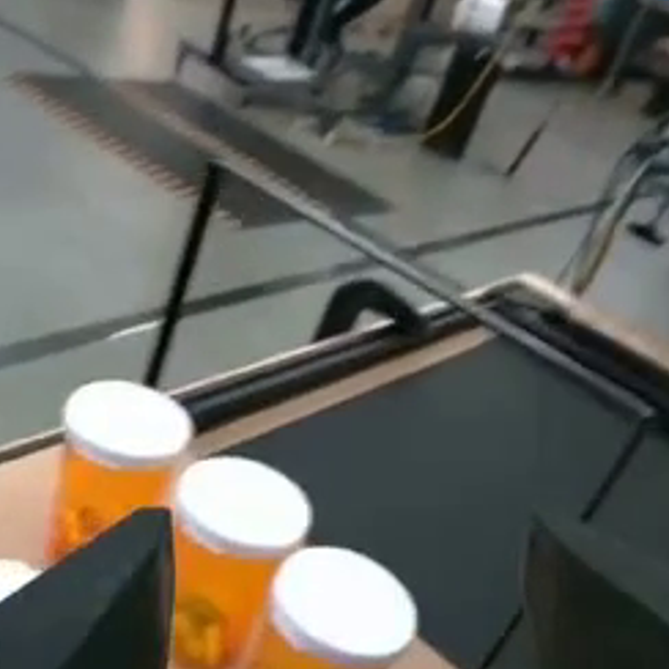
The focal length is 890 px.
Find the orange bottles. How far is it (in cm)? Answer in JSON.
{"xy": [228, 563], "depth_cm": 28.2}
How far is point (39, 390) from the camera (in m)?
1.930
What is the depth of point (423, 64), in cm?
451.5
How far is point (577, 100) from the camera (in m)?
5.753
